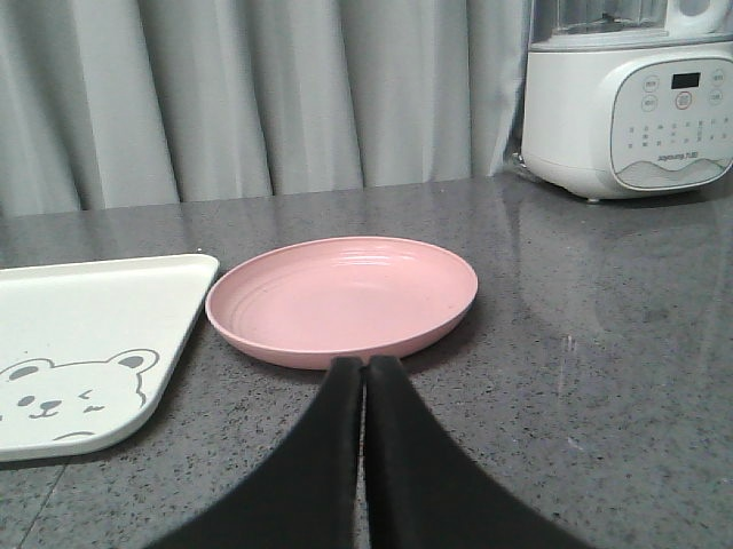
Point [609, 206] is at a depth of 645 millimeters.
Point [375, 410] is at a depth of 95 millimeters.
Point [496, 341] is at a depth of 386 millimeters.
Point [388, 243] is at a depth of 501 millimeters.
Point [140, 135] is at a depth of 752 millimeters.
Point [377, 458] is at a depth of 90 millimeters.
